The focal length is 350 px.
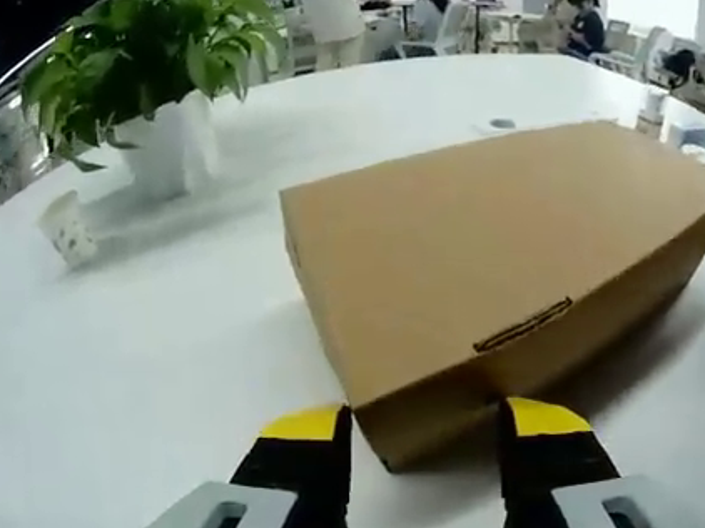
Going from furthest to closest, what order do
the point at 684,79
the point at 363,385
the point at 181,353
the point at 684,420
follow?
1. the point at 684,79
2. the point at 181,353
3. the point at 684,420
4. the point at 363,385

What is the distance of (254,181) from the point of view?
43.1 cm

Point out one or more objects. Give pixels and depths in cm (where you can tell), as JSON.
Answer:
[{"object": "white desk", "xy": [119, 365]}, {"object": "potted plant", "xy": [152, 72], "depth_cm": 30.8}]

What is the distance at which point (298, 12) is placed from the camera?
2.182 meters

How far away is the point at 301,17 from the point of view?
218.8 cm

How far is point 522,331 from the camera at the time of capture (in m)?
0.099

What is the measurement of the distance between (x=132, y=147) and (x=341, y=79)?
588mm

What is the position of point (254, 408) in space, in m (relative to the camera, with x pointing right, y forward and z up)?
(-0.066, 0.210, -0.092)

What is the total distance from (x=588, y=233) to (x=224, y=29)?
0.482 meters

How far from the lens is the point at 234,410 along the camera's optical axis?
0.690 ft

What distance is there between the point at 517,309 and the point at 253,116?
0.682 m

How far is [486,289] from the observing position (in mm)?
115

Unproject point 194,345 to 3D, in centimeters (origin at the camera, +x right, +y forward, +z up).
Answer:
(-12.6, 25.4, -6.3)

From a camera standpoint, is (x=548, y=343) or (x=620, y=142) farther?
(x=620, y=142)

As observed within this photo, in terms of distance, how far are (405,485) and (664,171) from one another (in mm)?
250

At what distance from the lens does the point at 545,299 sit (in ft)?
0.347

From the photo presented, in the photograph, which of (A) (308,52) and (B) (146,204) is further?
(A) (308,52)

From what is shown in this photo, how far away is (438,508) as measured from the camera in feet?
0.484
